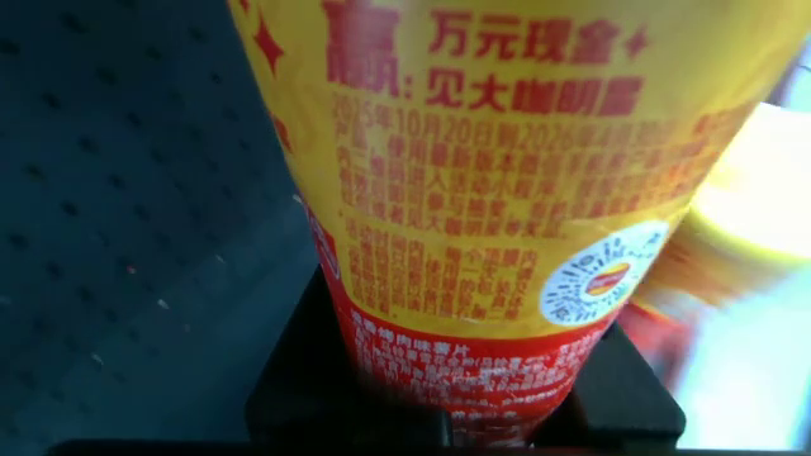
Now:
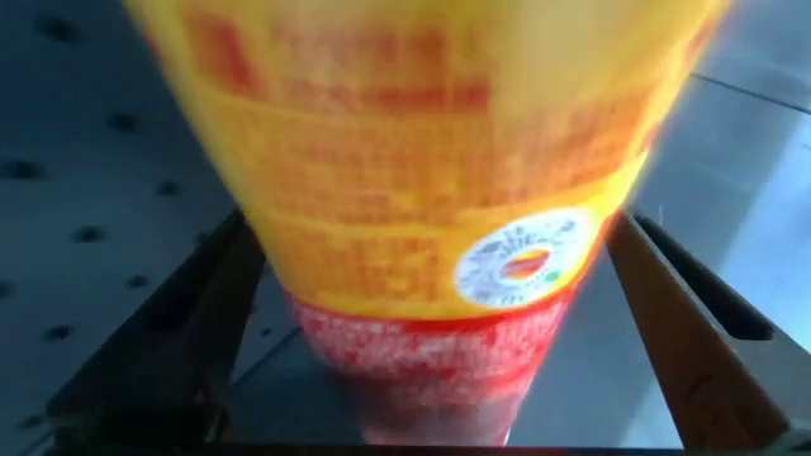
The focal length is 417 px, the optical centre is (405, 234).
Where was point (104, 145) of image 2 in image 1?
[141, 166]
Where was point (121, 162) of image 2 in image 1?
[148, 174]
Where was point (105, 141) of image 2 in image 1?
[141, 164]
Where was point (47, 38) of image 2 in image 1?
[121, 122]
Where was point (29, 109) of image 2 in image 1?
[111, 153]
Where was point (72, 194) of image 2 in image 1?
[125, 191]
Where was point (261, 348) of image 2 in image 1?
[227, 287]
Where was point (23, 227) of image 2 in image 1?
[104, 208]
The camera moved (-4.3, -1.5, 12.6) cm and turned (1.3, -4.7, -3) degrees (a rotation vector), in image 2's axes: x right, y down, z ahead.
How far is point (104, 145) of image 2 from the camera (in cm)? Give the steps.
Match in image 1: (141, 166)
Lens distortion: small
Corrected for the turn = (141, 166) rotated by (-1.3, 4.7, 3) degrees = (191, 166)
Shift in x = 191 − 104 = 87 px
Pixels from centre = 191 − 405 = -214 px
Depth = (focal length × move right − pixels from centre × move ahead) ÷ shift = (417 × (-4.3) − (-214) × 12.6) ÷ 87 = (-1793.1 − (-2696.4)) ÷ 87 = 903.3 ÷ 87 = 10.4 cm
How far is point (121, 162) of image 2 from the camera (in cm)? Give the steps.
Match in image 1: (148, 174)
Lens distortion: small
Corrected for the turn = (148, 174) rotated by (-1.3, 4.7, 3) degrees = (197, 174)
Shift in x = 197 − 121 = 76 px
Pixels from centre = 197 − 405 = -208 px
Depth = (focal length × move right − pixels from centre × move ahead) ÷ shift = (417 × (-4.3) − (-208) × 12.6) ÷ 76 = (-1793.1 − (-2620.8)) ÷ 76 = 827.7 ÷ 76 = 10.9 cm
